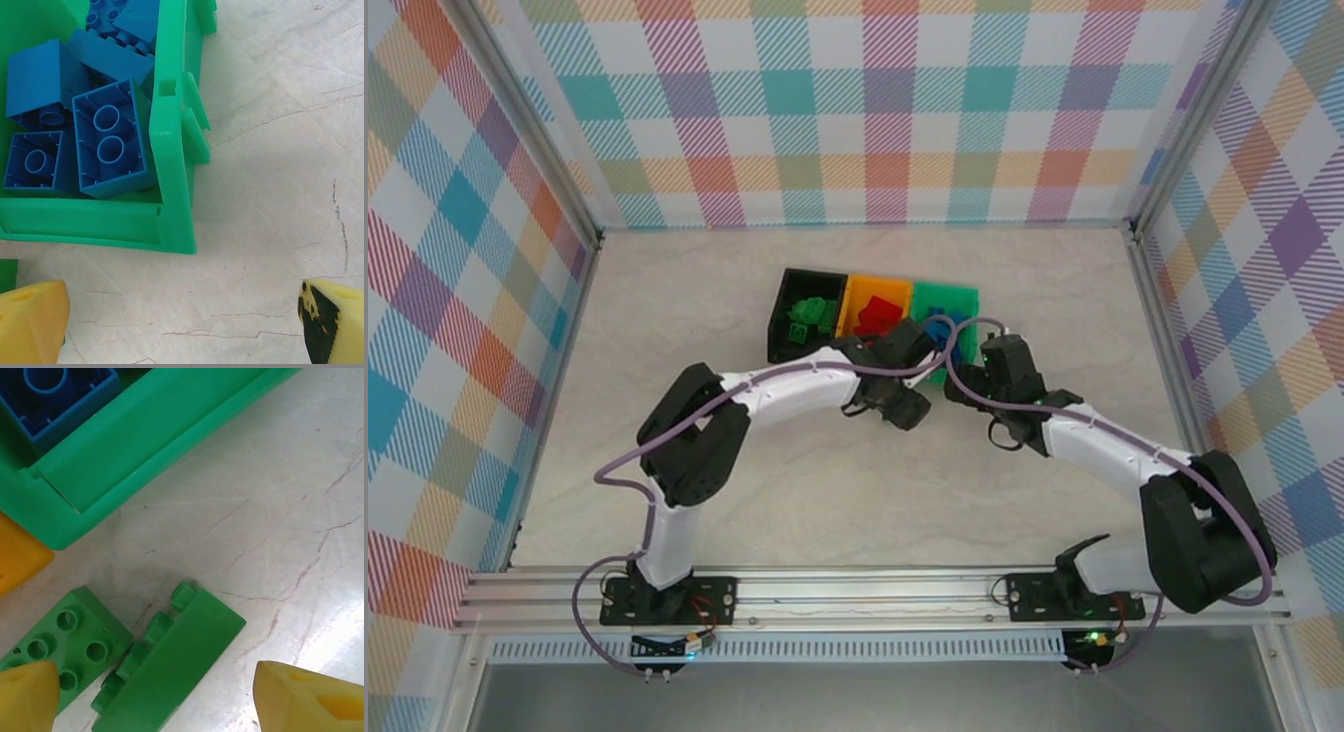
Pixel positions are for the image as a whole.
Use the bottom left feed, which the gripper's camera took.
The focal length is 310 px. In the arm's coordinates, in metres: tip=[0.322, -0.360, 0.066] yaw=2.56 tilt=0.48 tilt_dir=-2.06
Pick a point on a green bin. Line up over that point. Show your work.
Green bin: at (166, 432)
Where the gripper would land: (158, 664)
Offset right in the picture ≈ 0.004 m
Offset up in the picture ≈ 0.074 m
Picture right, in the arm's axes = (cos(yaw), sin(yaw)) = (cos(2.56), sin(2.56)) = (-0.836, 0.549)
Picture up, in the arm's axes = (-sin(yaw), cos(yaw)) = (-0.549, -0.836)
Move = offset right · picture right + offset up · picture up = 0.004 · (-0.836, 0.549) + 0.074 · (-0.549, -0.836) = (-0.044, -0.060) m
Target = tip + move = (0.322, -0.360) + (-0.044, -0.060) = (0.278, -0.420) m
Distance to move = √((-0.044)² + (-0.060)²) = 0.074 m
Lined up already (within 0.02 m)? 0.074 ≥ 0.02, so no
